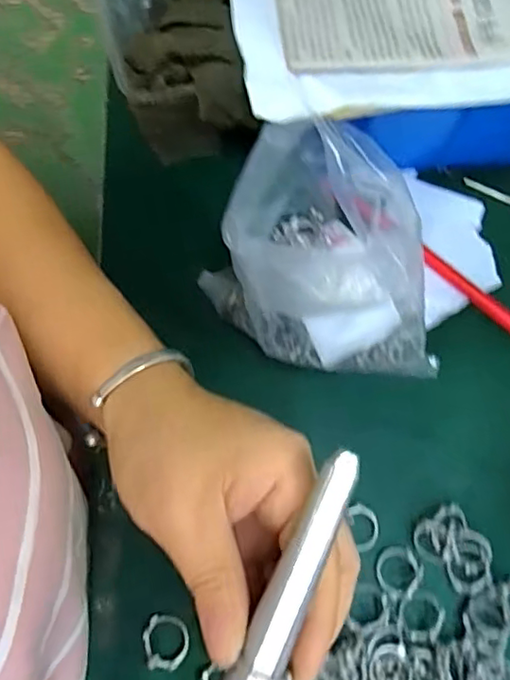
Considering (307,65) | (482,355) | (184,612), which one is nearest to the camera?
(307,65)

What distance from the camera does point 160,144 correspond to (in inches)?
14.09

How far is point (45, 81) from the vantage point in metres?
1.26

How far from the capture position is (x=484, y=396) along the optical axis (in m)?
0.34

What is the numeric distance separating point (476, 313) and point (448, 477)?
0.10m

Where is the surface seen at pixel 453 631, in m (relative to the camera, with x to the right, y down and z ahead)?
(0.096, 0.140, 0.300)

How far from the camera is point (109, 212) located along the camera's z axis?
1.271ft

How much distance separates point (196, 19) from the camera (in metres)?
0.32

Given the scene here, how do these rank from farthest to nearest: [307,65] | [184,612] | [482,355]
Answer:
1. [482,355]
2. [184,612]
3. [307,65]

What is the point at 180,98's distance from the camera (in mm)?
321

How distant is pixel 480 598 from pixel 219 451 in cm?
17.7

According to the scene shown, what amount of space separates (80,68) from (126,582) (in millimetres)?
1245

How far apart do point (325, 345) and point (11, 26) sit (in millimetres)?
1395

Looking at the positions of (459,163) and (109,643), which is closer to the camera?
(109,643)

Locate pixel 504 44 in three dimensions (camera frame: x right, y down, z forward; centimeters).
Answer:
(12.3, -14.6, 28.2)

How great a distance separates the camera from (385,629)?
0.29 m

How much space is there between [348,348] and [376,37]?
0.16m

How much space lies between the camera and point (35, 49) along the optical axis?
1.29 metres

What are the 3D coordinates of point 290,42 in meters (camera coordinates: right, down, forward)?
(0.017, -0.147, 0.279)

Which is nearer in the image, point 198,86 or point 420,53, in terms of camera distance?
point 420,53

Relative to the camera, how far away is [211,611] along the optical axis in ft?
0.69

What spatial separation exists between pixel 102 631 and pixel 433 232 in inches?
11.14

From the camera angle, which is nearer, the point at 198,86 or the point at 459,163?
the point at 198,86
